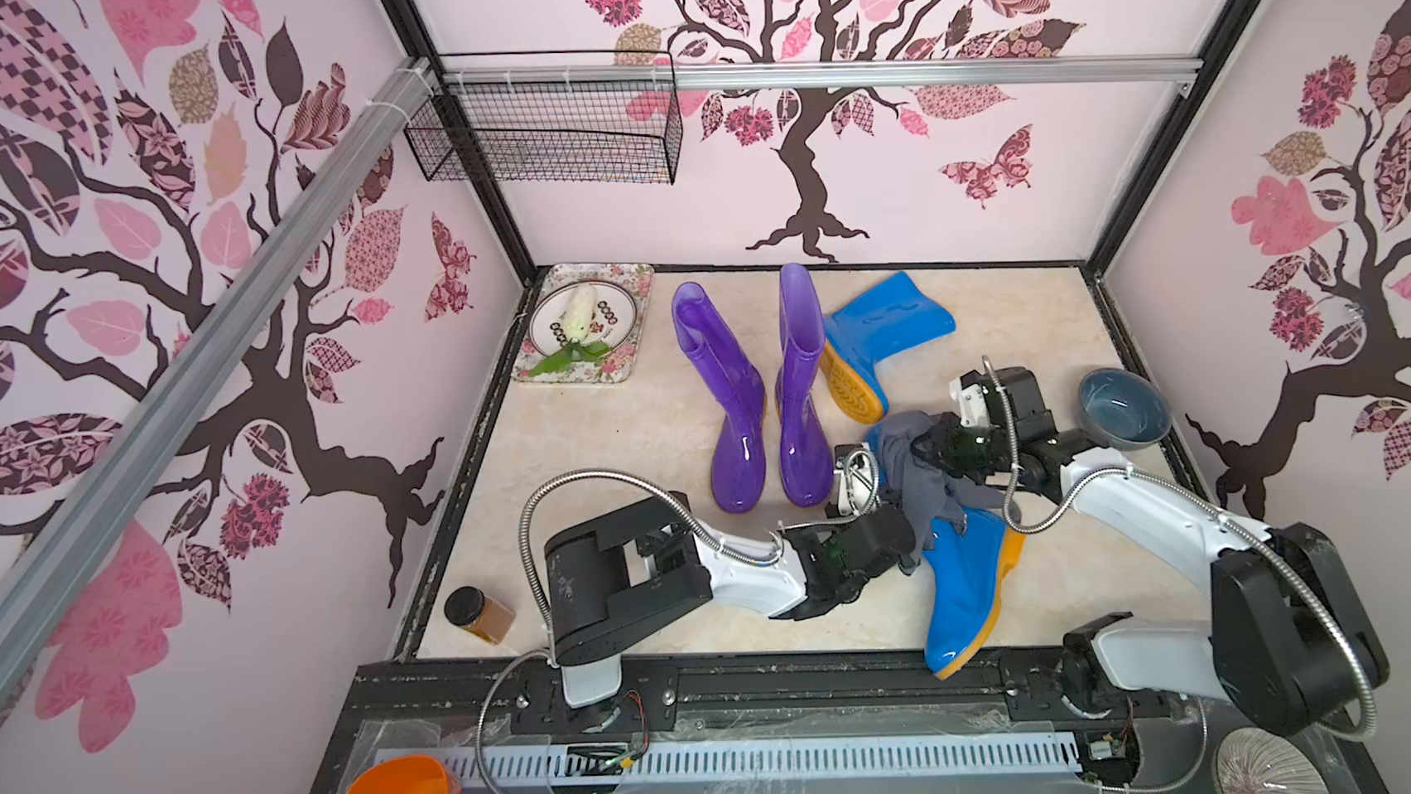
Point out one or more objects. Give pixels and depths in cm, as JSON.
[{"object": "black wire basket", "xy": [532, 135], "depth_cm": 123.4}, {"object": "grey-blue bowl", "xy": [1121, 412], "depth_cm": 100.4}, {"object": "black base rail", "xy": [464, 704], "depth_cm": 75.5}, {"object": "white slotted cable duct", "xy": [527, 771], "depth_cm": 70.7}, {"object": "floral square tray", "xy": [589, 322], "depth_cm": 110.0}, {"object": "brown cylinder bottle", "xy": [479, 615], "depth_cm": 73.1}]
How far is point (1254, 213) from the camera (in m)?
0.864
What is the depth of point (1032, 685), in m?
0.748
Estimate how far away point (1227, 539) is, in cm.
46.8
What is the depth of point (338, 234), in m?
0.749
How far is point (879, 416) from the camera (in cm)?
95.3
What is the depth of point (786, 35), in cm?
91.6
